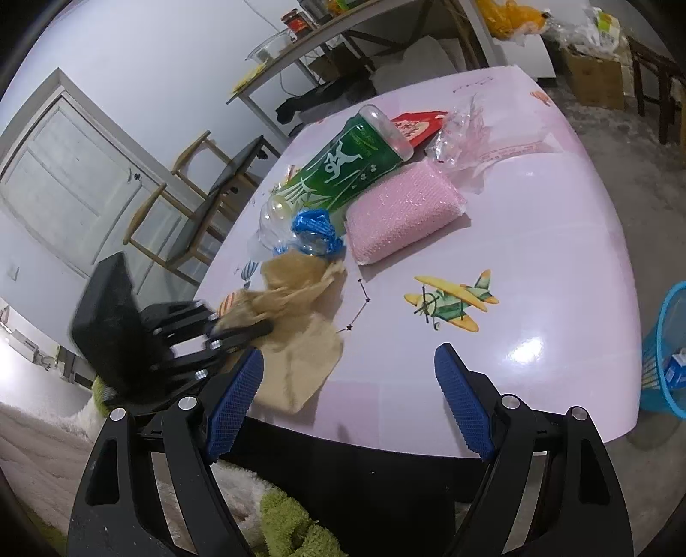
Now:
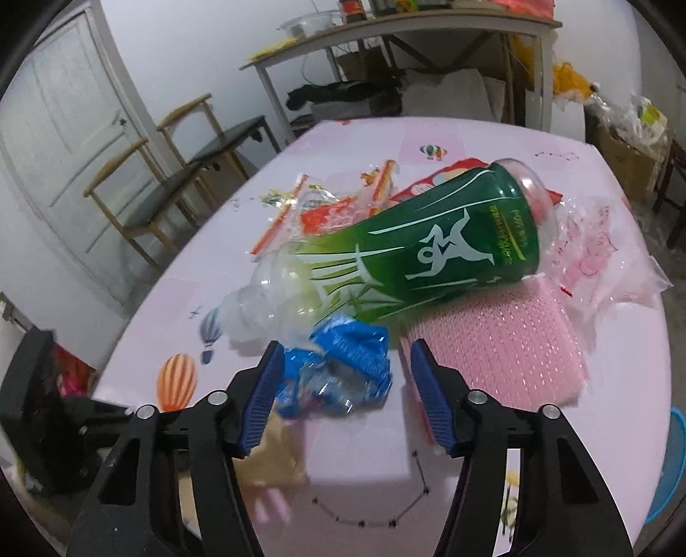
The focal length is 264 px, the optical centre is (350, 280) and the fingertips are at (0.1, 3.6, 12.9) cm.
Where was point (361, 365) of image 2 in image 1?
[315, 228]
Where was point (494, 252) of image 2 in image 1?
[360, 152]
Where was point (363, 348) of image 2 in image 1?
[314, 220]
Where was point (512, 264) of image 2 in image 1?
[372, 154]
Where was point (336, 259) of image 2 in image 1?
[293, 187]
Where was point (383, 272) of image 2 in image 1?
[313, 184]
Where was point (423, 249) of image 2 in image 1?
[327, 165]
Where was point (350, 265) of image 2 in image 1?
[299, 187]
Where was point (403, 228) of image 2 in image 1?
[318, 161]
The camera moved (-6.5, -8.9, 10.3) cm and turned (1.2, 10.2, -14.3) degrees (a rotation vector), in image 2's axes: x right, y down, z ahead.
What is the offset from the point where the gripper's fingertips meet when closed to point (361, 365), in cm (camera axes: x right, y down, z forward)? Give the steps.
Match in image 1: (315, 228)
Lens distortion: small
With the camera's turn undone = (315, 228) rotated by (-1.2, -10.2, 14.3) degrees = (280, 219)
Disparity in y = 219 - 365 = -146 px
Pixels from centre = 219 - 280 = -61 px
Depth = (focal length * move down - pixels from centre * move ahead) / disparity = (264 * (-8.9) - (-61) * 10.3) / (-146) = (-2349.6 - (-628.3)) / (-146) = -1721.3 / (-146) = 11.8 cm
Right of the camera = (x - centre x) * depth / focal length = (361 - 350) * 11.8 / 264 = 0.5 cm
Down from the camera = (y - centre y) * depth / focal length = (365 - 280) * 11.8 / 264 = 3.8 cm
Offset = (right, down, depth) - fingertips = (0.5, 3.8, 11.8) - (0.1, 3.6, 12.9) = (0.4, 0.2, -1.1) cm
Would the fingertips close on that exact spot? yes
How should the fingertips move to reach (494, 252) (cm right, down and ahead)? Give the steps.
Match in image 1: (360, 152)
Lens distortion: large, but it has little effect on this depth
With the camera's turn undone = (360, 152) rotated by (-1.2, -10.2, 14.3) degrees = (344, 159)
Disparity in x = 344 - 494 = -150 px
Pixels from centre = 344 - 350 = -6 px
Depth = (focal length * move right - pixels from centre * move ahead) / disparity = (264 * (-6.5) - (-6) * 10.3) / (-150) = (-1716 - (-61.8)) / (-150) = -1654.2 / (-150) = 11.0 cm
Right of the camera ≈ 6.7 cm
Down from the camera ≈ -1.4 cm
Offset = (right, down, depth) - fingertips = (6.7, -1.4, 11.0) - (0.1, 3.6, 12.9) = (6.6, -5.0, -1.9) cm
Would the fingertips close on that exact spot? no
